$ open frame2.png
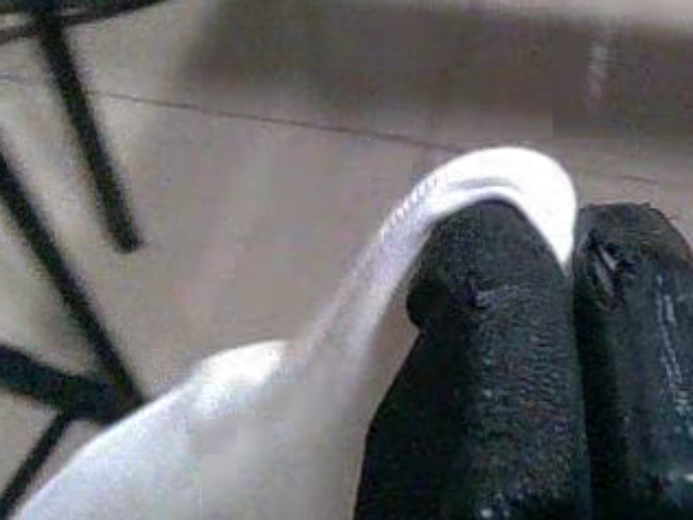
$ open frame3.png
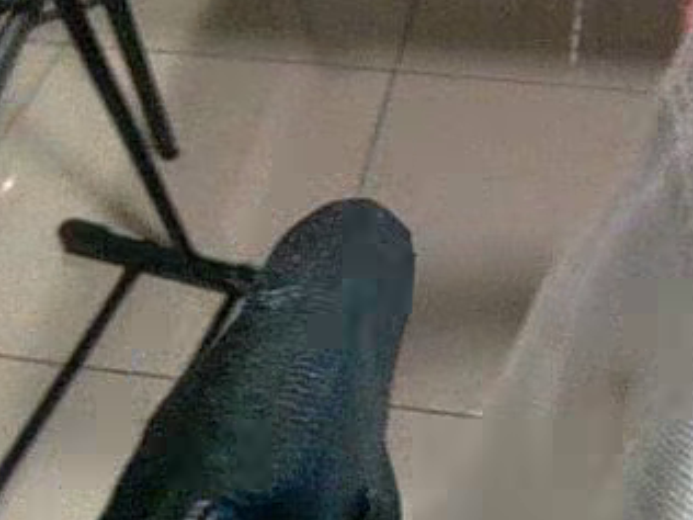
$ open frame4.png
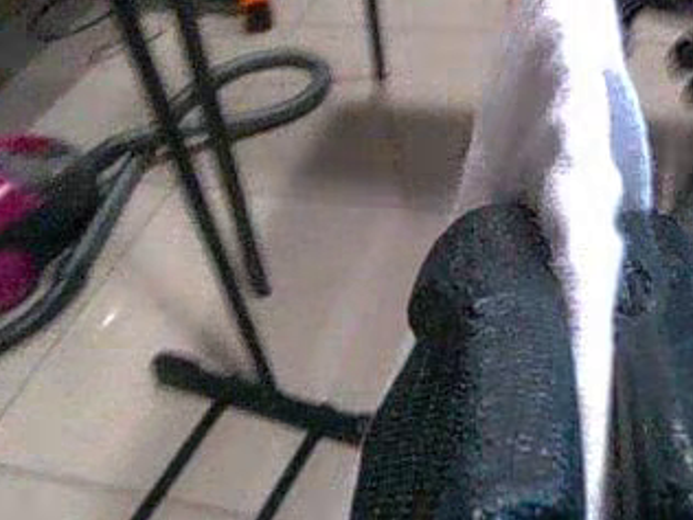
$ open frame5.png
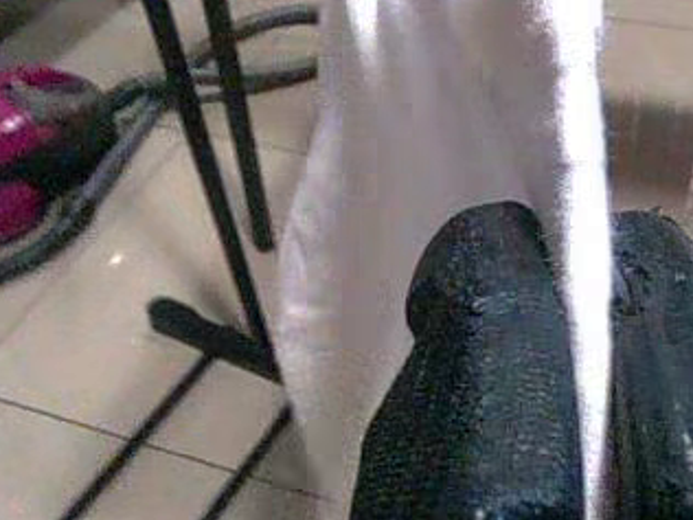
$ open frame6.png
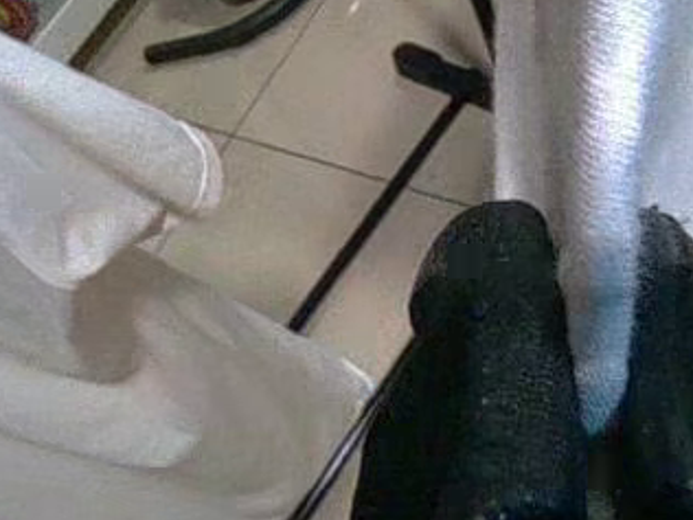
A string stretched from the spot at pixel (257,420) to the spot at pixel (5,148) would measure 395 millimeters.
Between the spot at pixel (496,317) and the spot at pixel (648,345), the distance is 11 millimeters.
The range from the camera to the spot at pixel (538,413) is 62 millimeters.
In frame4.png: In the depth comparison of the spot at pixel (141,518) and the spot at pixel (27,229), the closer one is the spot at pixel (141,518).
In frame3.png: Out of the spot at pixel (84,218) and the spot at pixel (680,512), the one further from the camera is the spot at pixel (84,218).
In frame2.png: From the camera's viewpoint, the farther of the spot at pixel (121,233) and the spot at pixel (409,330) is the spot at pixel (121,233).
